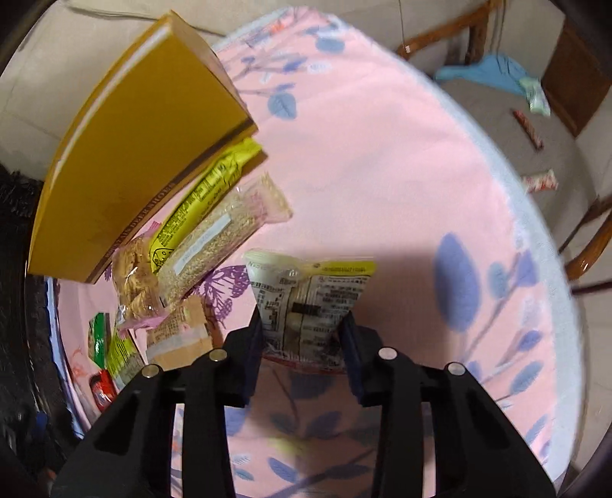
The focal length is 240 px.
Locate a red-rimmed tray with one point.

I'd need a view that shows the red-rimmed tray, and this one doesn't.

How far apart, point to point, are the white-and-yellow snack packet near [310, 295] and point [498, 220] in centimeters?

12.9 centimetres

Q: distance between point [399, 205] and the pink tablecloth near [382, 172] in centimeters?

2.6 centimetres

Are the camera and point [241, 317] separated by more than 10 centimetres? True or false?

true

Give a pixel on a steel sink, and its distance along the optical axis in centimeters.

No steel sink in view, so I can't say.

